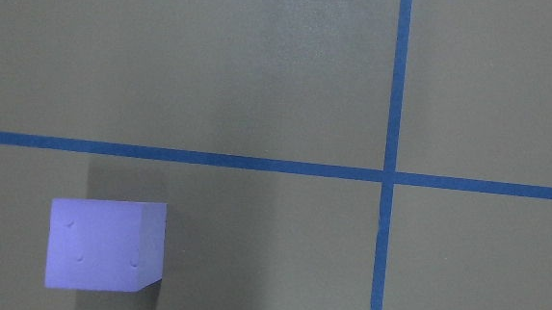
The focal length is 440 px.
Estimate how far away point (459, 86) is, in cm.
37.5
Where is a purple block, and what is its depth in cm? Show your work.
Position in the image: (103, 245)
Edges: (47, 242), (163, 248)
Size in the image = sqrt((163 - 47)^2 + (248 - 242)^2) = 116 px
True size: about 8.0 cm
Distance from the camera = focal length * true size / size in the image = 440 * 8.0 / 116 = 30.3 cm
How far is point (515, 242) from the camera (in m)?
0.37
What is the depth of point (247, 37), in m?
0.37
